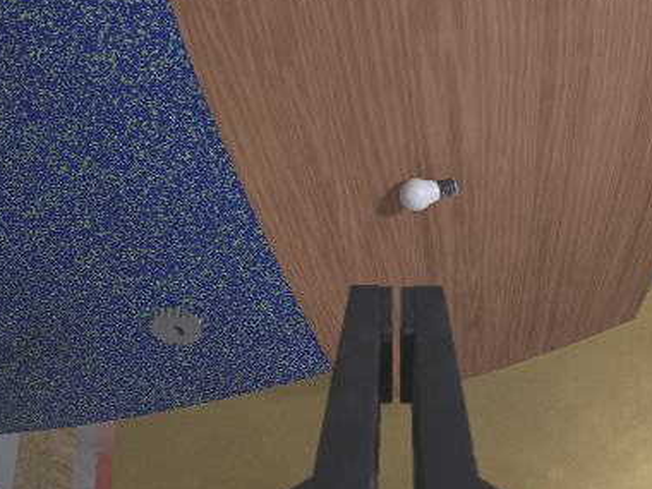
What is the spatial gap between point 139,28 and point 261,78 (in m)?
0.067

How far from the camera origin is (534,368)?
668mm

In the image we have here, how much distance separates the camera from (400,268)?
13.54 inches

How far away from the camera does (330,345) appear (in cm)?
41.1

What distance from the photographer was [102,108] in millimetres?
226

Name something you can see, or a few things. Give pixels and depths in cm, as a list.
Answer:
- bulb (426, 193): 26.9 cm
- gear (172, 332): 36.5 cm

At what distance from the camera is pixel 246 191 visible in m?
0.276

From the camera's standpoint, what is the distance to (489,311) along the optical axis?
40.7 centimetres

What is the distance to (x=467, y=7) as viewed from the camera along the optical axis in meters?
0.204

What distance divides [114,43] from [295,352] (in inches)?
11.69

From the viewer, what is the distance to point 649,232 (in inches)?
14.20

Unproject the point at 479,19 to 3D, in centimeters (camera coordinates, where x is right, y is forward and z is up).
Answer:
(7.6, 20.9, 11.4)

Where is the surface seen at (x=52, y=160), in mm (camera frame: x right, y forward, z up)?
(-165, 245, 43)
